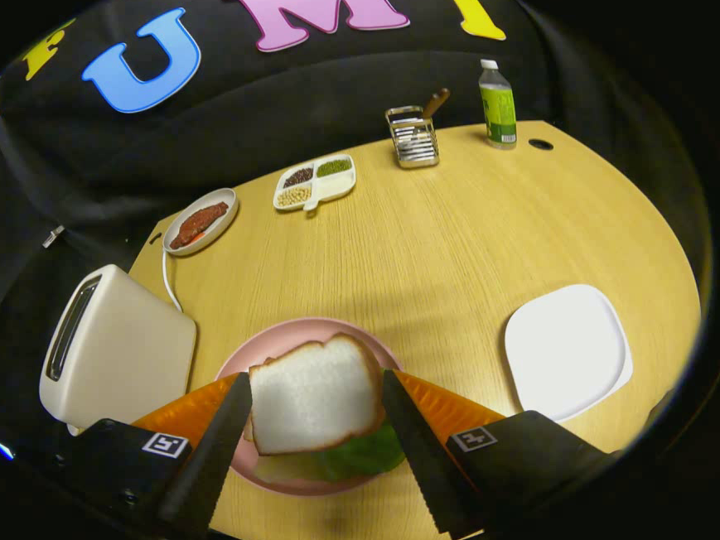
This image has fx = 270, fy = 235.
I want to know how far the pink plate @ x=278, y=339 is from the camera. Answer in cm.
Close to 26.7 cm.

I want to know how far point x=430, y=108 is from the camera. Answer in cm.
Close to 33.2 cm.

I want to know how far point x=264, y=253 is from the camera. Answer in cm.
Close to 40.1 cm.

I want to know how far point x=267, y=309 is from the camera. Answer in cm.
Close to 32.2 cm.

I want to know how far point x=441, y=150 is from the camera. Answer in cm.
Close to 48.3 cm.

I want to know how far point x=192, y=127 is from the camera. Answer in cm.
Close to 48.1 cm.

